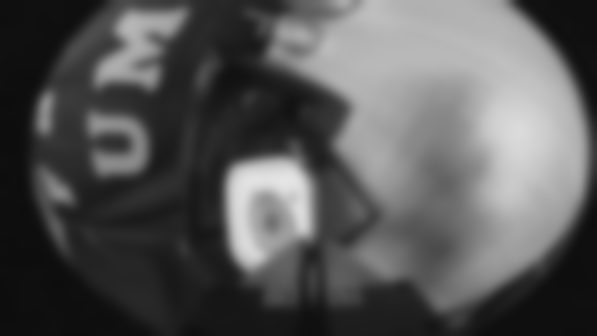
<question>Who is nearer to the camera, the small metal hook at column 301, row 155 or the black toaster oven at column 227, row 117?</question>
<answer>the black toaster oven</answer>
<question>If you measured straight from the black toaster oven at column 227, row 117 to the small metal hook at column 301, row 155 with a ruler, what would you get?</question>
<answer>4.7 inches</answer>
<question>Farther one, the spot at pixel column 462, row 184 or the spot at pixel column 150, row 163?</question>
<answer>the spot at pixel column 150, row 163</answer>
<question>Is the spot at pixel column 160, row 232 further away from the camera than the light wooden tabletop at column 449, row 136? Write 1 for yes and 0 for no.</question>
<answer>1</answer>
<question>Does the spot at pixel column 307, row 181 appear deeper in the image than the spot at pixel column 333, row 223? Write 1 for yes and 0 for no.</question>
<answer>0</answer>
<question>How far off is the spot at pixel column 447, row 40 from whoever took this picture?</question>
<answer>5.1 inches</answer>
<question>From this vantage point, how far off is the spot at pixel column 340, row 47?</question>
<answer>10.5 inches</answer>
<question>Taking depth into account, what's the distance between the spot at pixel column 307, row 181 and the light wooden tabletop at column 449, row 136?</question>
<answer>6.6 inches</answer>
